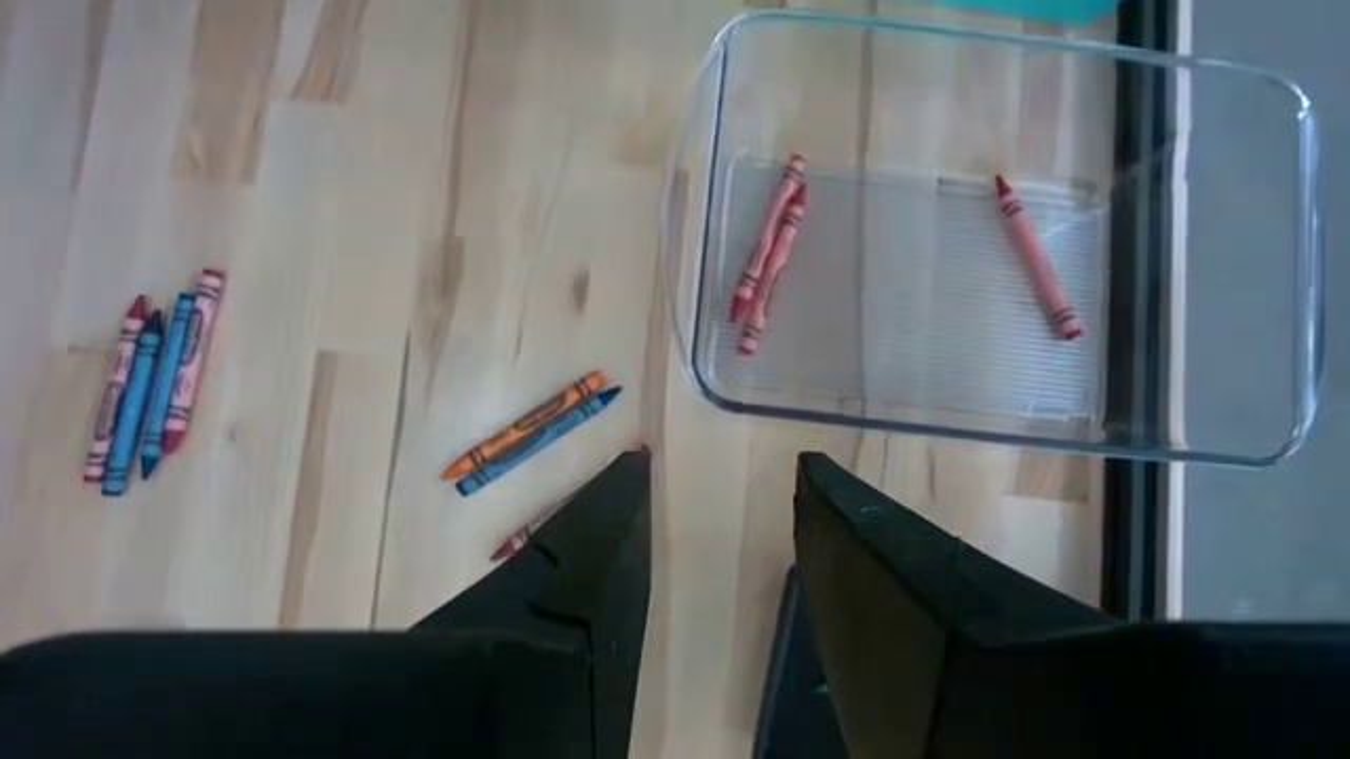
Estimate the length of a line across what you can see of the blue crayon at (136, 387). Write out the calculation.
Actual size: about 9.0 cm
Endpoints: (111, 493), (155, 311)
Apparent size = sqrt((155 - 111)^2 + (493 - 311)^2) = 187 px
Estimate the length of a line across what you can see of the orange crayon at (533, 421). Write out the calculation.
Actual size: about 9.3 cm
Endpoints: (443, 480), (604, 375)
Apparent size = sqrt((604 - 443)^2 + (480 - 375)^2) = 192 px
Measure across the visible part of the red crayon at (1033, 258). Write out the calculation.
Actual size: about 9.1 cm
Endpoints: (996, 180), (1072, 338)
Apparent size = sqrt((1072 - 996)^2 + (338 - 180)^2) = 175 px
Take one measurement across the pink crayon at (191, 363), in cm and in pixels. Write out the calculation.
Actual size: about 9.0 cm
Endpoints: (171, 451), (214, 271)
Apparent size = sqrt((214 - 171)^2 + (451 - 271)^2) = 185 px
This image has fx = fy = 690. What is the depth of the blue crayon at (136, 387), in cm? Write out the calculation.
Depth = focal length * actual size / apparent size = 690 * 9.0 / 187 = 33.2 cm
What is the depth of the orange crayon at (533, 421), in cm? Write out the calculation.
Depth = focal length * actual size / apparent size = 690 * 9.3 / 192 = 33.4 cm
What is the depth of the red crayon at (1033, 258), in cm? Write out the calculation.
Depth = focal length * actual size / apparent size = 690 * 9.1 / 175 = 35.9 cm
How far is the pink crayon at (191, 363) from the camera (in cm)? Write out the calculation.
Depth = focal length * actual size / apparent size = 690 * 9.0 / 185 = 33.6 cm
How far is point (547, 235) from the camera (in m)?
0.350
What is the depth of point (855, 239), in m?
0.356
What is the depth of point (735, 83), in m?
0.362
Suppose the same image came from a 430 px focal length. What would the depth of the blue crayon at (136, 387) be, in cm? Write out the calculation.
Depth = focal length * actual size / apparent size = 430 * 9.0 / 187 = 20.7 cm
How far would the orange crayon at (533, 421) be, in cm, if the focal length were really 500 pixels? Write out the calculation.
Depth = focal length * actual size / apparent size = 500 * 9.3 / 192 = 24.2 cm
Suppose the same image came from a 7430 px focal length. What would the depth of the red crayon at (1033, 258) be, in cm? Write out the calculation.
Depth = focal length * actual size / apparent size = 7430 * 9.1 / 175 = 386.4 cm
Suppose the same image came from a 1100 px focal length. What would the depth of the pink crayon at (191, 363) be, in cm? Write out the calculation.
Depth = focal length * actual size / apparent size = 1100 * 9.0 / 185 = 53.5 cm
